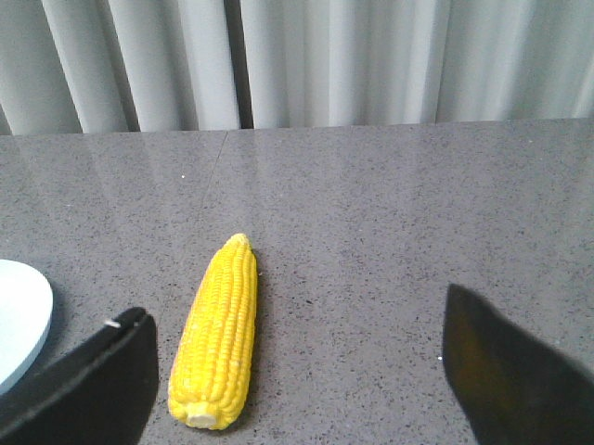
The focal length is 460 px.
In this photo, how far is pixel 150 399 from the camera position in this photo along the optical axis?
0.110 metres

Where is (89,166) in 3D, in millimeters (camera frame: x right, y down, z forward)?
(-270, -60, 608)

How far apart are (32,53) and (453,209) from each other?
0.610m

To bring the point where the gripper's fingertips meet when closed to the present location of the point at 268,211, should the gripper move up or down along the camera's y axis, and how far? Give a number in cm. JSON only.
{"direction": "up", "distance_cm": 3.2}

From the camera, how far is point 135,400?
0.331 feet

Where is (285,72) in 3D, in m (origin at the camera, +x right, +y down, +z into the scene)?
(-0.012, -0.201, 0.661)

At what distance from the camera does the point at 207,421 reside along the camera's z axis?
0.279 metres

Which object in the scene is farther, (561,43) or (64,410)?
(561,43)

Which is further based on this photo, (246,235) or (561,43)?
(561,43)

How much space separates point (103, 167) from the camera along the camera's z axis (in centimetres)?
60.4

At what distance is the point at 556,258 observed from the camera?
0.420 meters

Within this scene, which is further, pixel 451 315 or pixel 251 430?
pixel 251 430

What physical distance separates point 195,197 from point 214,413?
30.1cm

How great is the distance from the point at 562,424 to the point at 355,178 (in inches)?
19.33

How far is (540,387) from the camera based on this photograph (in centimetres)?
7.5

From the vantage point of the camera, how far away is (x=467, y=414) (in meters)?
0.106

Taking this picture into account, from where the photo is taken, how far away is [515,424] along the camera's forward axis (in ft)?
0.276

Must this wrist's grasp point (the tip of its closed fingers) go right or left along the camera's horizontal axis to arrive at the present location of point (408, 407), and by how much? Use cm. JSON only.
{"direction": "right", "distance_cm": 7.3}

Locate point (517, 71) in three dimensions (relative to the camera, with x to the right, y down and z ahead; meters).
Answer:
(0.307, -0.193, 0.634)

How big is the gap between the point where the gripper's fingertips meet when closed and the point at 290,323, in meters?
0.261

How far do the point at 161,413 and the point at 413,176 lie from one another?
380 mm

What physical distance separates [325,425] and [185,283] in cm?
18.2

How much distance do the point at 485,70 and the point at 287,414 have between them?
55.0 cm

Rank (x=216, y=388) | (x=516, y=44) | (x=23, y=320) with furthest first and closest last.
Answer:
(x=516, y=44) > (x=23, y=320) > (x=216, y=388)

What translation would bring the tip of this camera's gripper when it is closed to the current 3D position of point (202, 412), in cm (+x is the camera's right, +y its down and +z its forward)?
(-5.8, 8.8, 15.9)

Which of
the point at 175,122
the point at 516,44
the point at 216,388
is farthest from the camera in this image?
the point at 175,122

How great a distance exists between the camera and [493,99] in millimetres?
663
